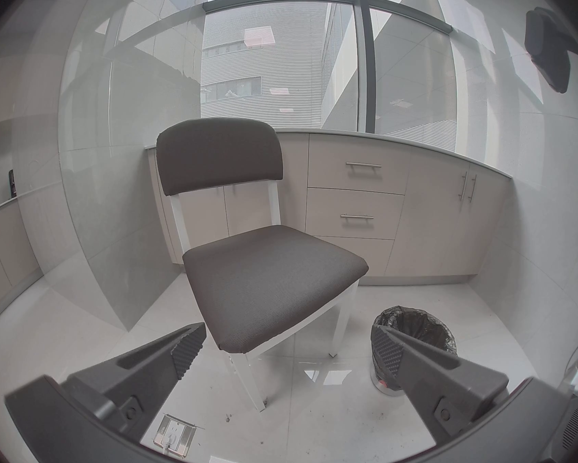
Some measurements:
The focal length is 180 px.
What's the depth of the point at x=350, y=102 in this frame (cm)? About 98.7 cm
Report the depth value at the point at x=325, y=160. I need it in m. About 0.689 m
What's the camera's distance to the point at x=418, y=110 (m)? About 0.908 m
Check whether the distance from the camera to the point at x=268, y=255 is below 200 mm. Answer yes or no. No
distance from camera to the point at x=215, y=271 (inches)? About 14.1 in
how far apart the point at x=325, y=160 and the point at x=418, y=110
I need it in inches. About 37.4 in
